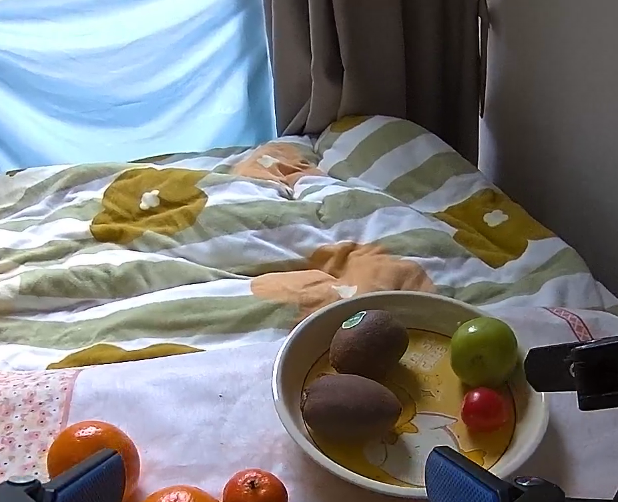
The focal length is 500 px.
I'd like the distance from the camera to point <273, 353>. 41.6 cm
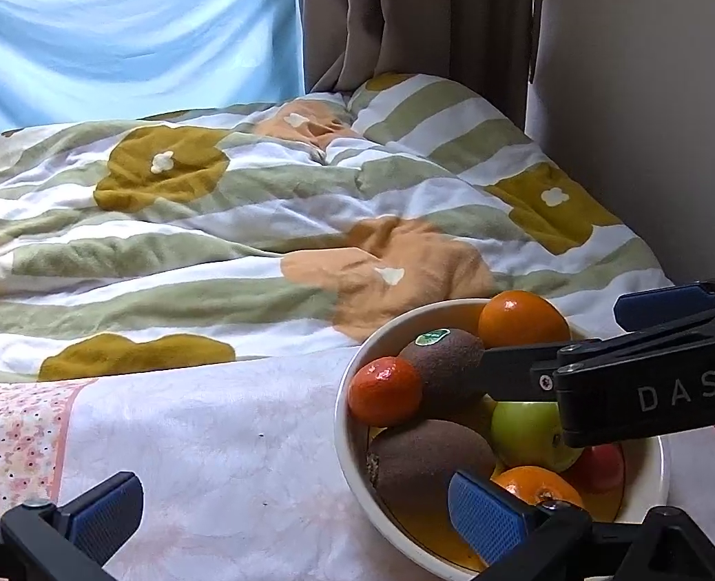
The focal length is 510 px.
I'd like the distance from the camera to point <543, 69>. 124.8 cm
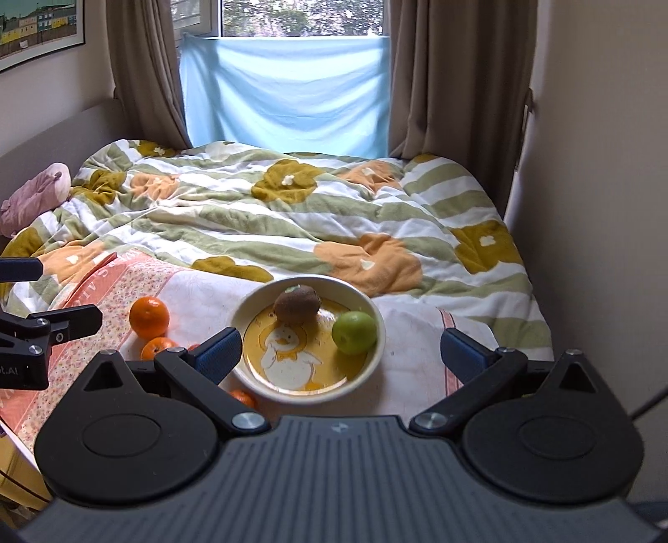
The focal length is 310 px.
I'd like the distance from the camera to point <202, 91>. 146.1 cm
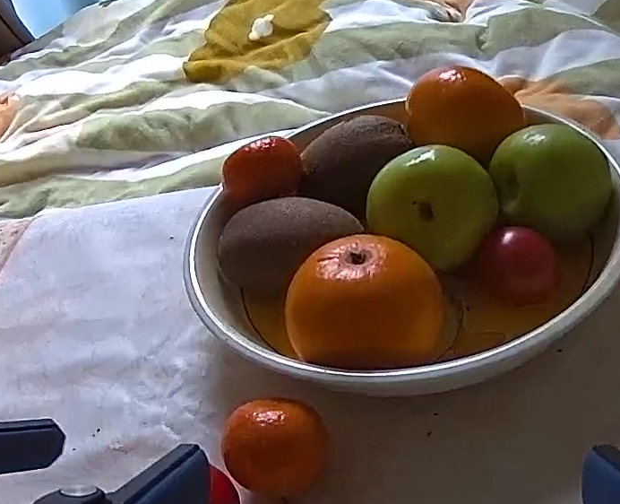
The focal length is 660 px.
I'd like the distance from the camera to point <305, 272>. 25.0 cm
